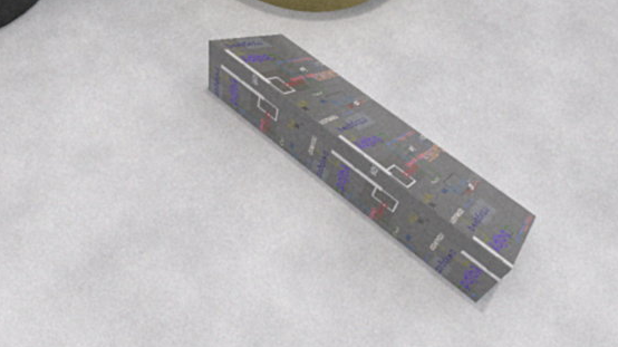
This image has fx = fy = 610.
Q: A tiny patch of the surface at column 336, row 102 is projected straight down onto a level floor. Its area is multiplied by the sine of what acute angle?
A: 57°
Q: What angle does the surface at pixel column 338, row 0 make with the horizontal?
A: 73°
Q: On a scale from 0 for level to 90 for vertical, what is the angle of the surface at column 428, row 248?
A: 90°
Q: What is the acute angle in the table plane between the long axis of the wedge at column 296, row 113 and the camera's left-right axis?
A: 40°
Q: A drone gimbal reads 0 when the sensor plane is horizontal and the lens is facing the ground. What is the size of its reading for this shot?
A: 32°
